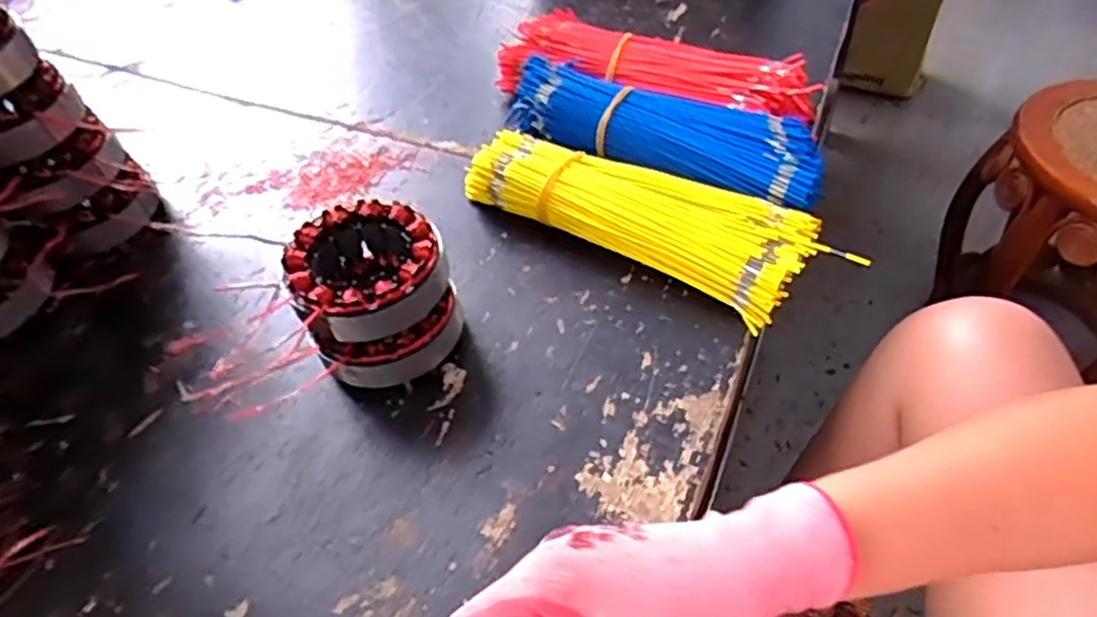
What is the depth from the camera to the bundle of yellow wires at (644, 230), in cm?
51.9
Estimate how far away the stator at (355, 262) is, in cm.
43.6
